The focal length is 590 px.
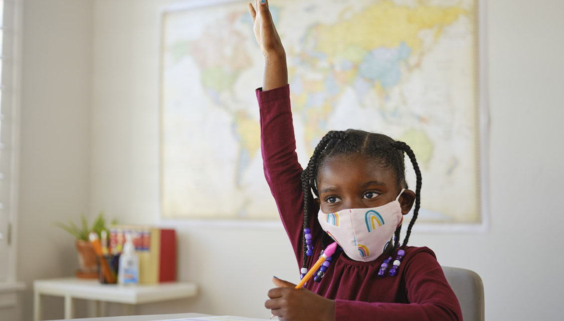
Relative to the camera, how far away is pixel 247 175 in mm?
2639

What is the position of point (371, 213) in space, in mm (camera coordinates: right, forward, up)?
(155, 1016, -91)

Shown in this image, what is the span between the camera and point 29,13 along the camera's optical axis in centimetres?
289

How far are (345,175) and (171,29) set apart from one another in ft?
6.84

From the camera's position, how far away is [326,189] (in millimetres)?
1067

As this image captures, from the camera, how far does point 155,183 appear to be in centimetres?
291

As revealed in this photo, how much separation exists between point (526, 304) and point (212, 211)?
4.54ft

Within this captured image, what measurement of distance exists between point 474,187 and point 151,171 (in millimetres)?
1566

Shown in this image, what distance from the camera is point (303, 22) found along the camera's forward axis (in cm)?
254

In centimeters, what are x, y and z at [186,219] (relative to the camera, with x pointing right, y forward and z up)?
(-45, 280, -28)

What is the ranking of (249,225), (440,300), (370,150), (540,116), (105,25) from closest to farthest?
(440,300) → (370,150) → (540,116) → (249,225) → (105,25)

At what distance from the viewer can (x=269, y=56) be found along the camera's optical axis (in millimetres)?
1197

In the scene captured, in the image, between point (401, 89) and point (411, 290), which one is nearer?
point (411, 290)

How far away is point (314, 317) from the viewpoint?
83 cm

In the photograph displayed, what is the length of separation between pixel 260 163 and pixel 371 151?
1564 millimetres

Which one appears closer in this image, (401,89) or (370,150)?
(370,150)

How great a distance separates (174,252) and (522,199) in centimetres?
157

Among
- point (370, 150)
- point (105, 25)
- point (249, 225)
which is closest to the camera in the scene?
point (370, 150)

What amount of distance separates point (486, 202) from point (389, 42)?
72 cm

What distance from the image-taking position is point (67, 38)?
3.08 m

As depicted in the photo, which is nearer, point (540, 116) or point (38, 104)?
point (540, 116)

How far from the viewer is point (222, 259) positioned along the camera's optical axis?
8.78 feet

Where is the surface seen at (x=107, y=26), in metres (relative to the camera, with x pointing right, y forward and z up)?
(-0.93, 3.15, 0.72)
